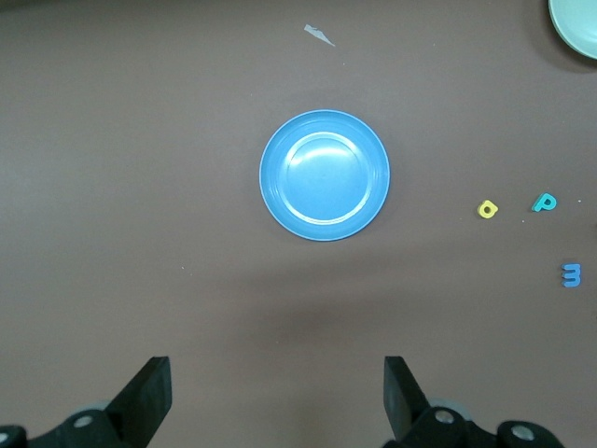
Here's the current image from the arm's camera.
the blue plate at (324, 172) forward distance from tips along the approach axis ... 413 mm.
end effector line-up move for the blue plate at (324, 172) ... Right by 45 mm and up by 114 mm.
